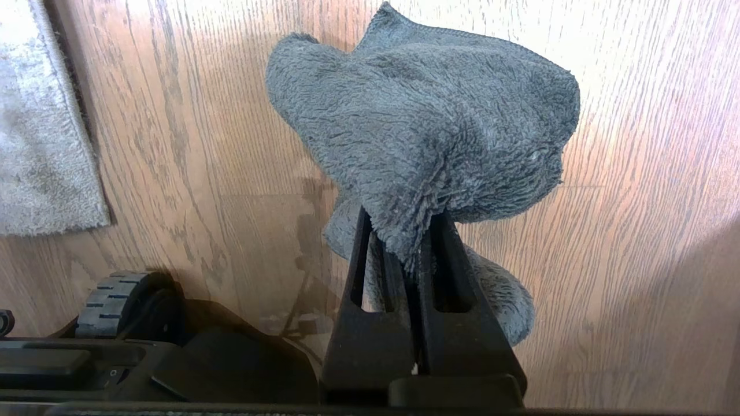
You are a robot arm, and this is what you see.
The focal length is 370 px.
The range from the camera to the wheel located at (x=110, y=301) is 44.7cm.
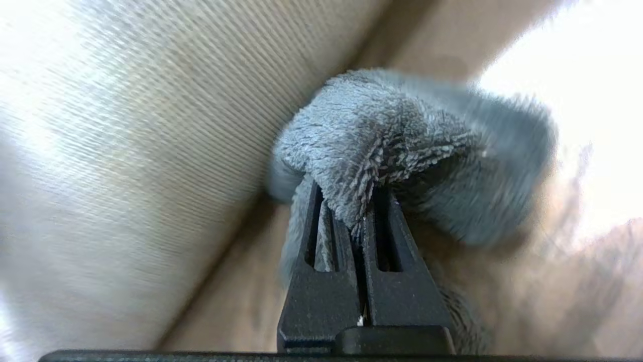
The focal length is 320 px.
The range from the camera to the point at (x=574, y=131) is 15.5cm.
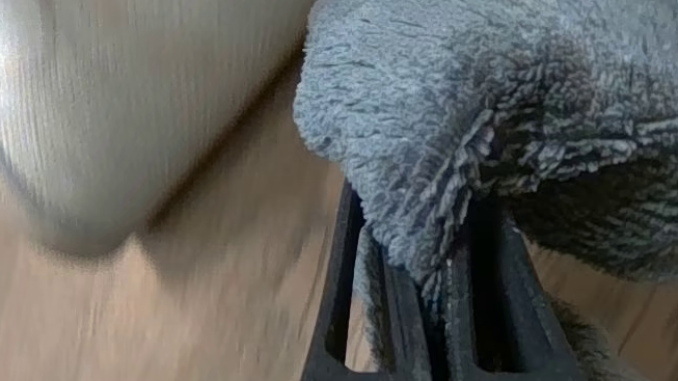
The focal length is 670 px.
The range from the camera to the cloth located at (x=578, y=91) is 10.9cm.
